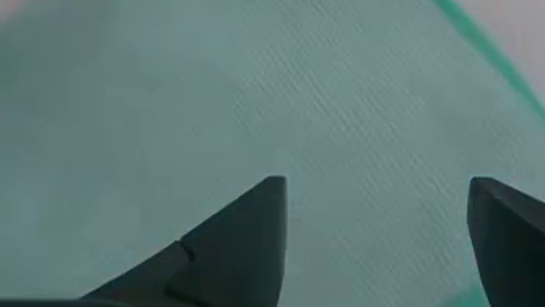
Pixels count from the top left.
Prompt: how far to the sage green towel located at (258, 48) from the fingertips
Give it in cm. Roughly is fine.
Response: Looks like 9 cm.

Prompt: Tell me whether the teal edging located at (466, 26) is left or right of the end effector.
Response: From what I can see, right.

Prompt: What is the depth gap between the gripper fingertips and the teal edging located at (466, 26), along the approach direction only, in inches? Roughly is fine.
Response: 3 in along the approach axis.

